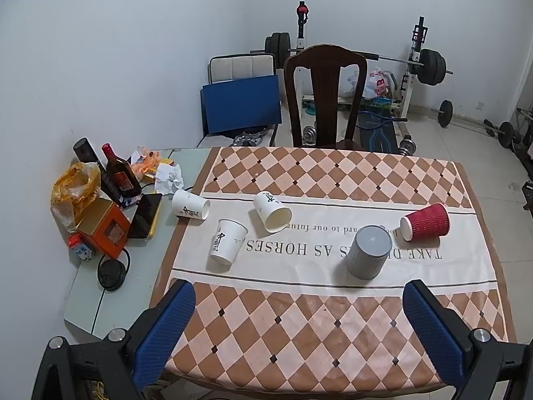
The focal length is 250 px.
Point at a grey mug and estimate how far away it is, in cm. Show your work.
Location: (367, 252)
Edge pixels: (351, 244), (386, 259)
Apparent size = sqrt((386 - 351)^2 + (259 - 244)^2) = 38 px
Actual size ≈ 7.5 cm
Distance from the camera = focal length * actual size / apparent size = 250 * 7.5 / 38 = 49.3 cm
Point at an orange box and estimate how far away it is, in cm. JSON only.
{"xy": [104, 229], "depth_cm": 49.7}
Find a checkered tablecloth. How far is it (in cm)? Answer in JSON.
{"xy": [328, 323], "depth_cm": 46.9}
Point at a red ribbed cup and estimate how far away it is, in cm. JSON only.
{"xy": [425, 223], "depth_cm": 54.6}
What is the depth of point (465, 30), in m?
1.584
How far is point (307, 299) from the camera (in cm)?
50.4
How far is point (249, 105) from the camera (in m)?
1.343
